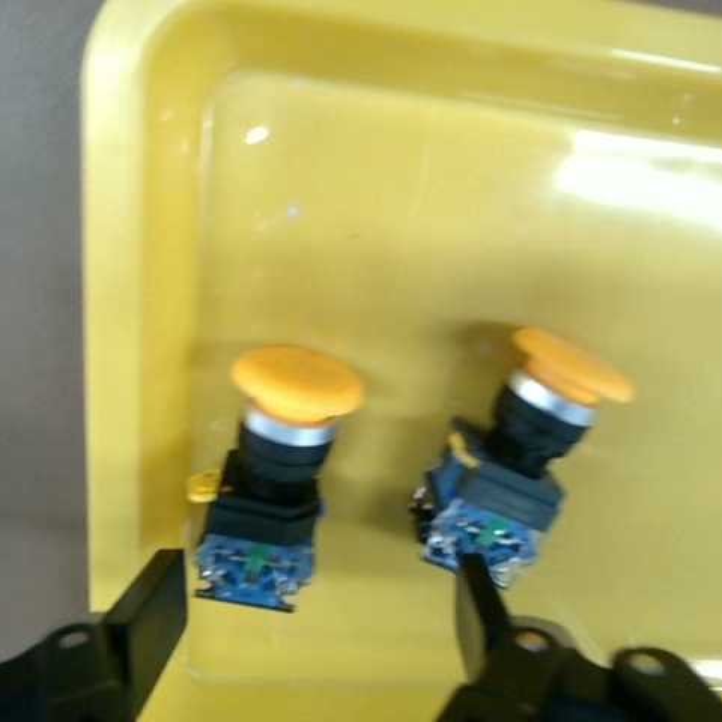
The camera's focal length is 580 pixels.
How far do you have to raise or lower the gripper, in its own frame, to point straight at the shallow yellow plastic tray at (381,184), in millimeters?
The gripper should go 112 mm up.

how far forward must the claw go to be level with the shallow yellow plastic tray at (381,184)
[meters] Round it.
I'd say 0.03 m.

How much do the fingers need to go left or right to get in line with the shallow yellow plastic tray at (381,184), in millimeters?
Something like 17 mm right.

